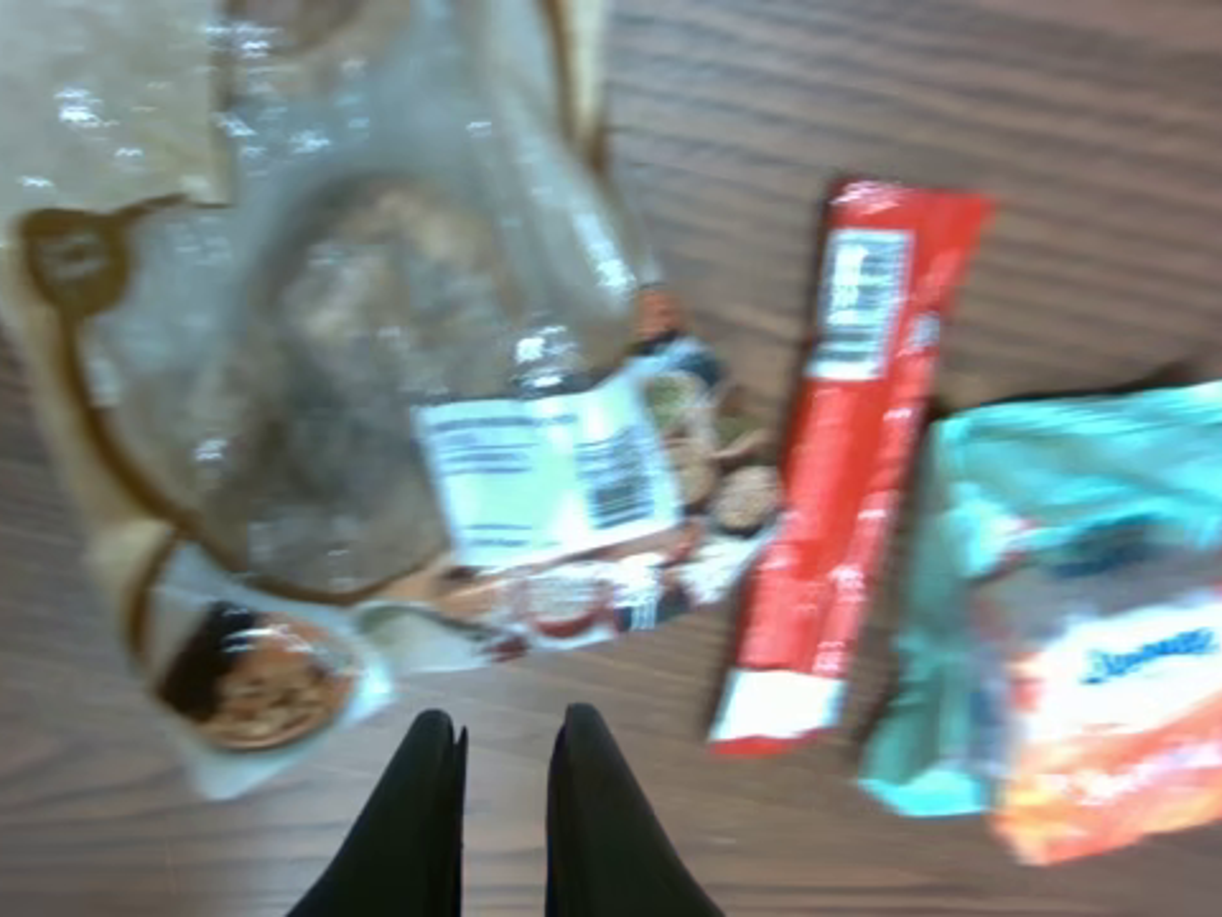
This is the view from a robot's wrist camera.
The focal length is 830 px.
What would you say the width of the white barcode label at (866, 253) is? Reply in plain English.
I'd estimate 1.8 centimetres.
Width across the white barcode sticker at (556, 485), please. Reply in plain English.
About 4.7 centimetres.
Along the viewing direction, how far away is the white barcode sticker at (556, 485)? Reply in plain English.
Looks like 16.9 centimetres.
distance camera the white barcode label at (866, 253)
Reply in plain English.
That's 17.8 centimetres.
